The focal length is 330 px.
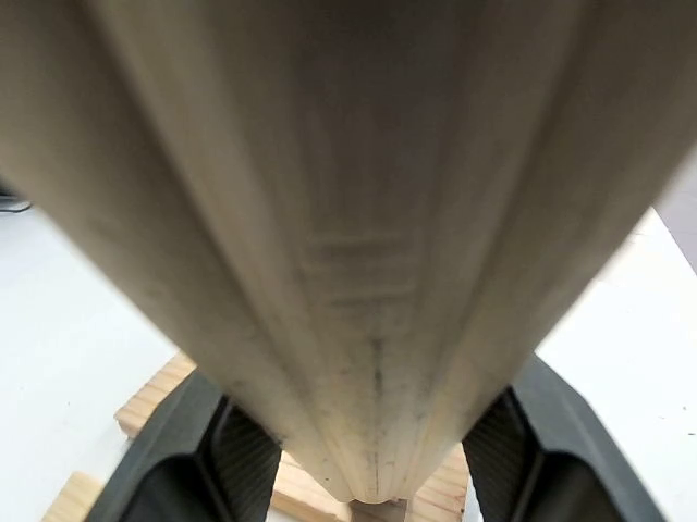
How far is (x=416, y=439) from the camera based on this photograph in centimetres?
7.0

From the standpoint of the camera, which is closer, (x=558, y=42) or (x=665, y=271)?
(x=558, y=42)

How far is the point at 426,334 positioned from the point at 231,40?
3.8 centimetres

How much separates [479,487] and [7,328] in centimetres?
49.7

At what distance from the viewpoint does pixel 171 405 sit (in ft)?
0.197

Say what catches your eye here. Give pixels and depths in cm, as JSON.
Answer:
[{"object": "leg", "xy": [359, 218], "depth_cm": 3.3}]

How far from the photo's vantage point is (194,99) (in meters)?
0.027

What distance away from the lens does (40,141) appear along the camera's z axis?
29 millimetres

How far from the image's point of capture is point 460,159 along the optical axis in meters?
0.030

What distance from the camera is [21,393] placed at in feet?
0.928

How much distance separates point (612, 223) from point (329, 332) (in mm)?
35

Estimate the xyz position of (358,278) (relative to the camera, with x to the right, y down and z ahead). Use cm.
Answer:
(0.0, -0.1, 3.8)

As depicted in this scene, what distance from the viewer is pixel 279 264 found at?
36 mm

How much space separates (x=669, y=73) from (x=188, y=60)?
0.038m

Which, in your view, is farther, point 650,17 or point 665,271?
point 665,271

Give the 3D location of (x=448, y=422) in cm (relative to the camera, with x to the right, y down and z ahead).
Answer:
(1.7, 2.8, 6.6)

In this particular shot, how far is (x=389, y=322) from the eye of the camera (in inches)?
1.71

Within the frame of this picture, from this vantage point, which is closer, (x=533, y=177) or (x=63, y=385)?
(x=533, y=177)
